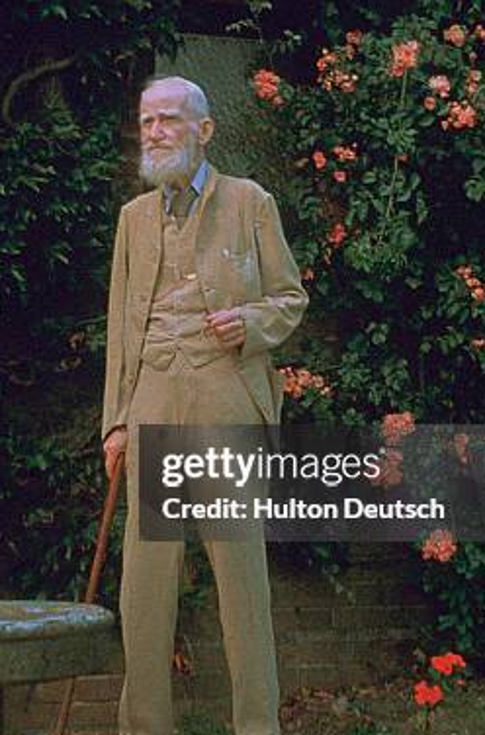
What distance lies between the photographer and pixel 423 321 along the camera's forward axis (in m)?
6.02

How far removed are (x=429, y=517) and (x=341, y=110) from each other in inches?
67.4

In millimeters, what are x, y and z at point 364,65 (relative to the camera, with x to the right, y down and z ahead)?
(508, -1255, 5904)

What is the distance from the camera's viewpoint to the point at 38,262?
5.58m

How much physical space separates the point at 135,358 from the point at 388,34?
2.24m

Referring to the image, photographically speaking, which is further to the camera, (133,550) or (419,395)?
(419,395)

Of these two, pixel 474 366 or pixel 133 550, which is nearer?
pixel 133 550

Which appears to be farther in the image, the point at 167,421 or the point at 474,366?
the point at 474,366

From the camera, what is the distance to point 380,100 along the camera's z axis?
5.88m

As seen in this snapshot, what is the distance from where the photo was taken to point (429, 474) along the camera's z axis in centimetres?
592

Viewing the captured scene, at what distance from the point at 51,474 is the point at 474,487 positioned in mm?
1726

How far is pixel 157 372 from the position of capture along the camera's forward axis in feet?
15.2

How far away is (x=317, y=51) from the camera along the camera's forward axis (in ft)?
20.3

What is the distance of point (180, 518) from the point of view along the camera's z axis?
465cm

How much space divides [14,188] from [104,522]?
4.65 ft

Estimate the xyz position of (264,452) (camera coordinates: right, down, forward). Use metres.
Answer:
(0.07, 0.28, 4.73)

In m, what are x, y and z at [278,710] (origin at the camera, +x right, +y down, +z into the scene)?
(0.13, 1.22, 5.19)

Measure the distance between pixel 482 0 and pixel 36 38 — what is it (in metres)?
1.92

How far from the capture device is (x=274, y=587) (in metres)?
5.90

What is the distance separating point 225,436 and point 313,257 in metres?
1.47

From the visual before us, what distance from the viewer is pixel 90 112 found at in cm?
576
